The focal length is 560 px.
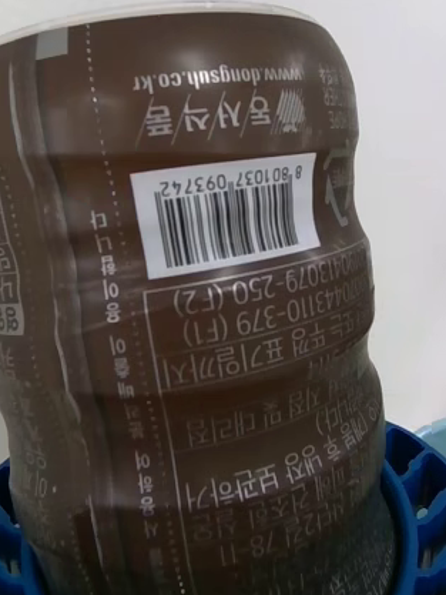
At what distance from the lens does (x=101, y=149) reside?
6.0cm

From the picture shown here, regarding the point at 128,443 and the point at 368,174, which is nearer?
the point at 128,443

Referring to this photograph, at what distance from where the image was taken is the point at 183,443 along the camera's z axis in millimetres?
67

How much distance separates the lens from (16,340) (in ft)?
0.229

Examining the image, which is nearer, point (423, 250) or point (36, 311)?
point (36, 311)

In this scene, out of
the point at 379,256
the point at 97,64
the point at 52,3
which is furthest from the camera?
the point at 379,256

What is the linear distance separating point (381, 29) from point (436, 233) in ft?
0.603

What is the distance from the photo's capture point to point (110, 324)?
64mm

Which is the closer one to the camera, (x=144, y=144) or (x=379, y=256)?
(x=144, y=144)

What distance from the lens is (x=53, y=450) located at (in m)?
0.072

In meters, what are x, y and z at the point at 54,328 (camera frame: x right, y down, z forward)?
(-0.020, 0.004, 0.066)

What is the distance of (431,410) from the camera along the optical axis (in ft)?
1.866

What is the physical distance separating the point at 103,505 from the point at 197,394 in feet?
0.059

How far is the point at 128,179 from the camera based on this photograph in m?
0.062

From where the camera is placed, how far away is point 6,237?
0.219 ft

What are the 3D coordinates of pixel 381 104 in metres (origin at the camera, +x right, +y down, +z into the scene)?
(0.089, -0.108, 0.304)

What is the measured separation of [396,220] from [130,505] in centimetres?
33.5

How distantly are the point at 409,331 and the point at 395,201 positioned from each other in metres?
0.136

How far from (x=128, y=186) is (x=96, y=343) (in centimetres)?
1.8

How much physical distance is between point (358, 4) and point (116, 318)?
25.5 cm

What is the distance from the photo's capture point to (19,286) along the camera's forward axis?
0.068 m

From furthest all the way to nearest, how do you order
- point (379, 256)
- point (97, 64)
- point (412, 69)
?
point (379, 256)
point (412, 69)
point (97, 64)

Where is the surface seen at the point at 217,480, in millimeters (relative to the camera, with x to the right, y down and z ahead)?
(-1, 21, 68)
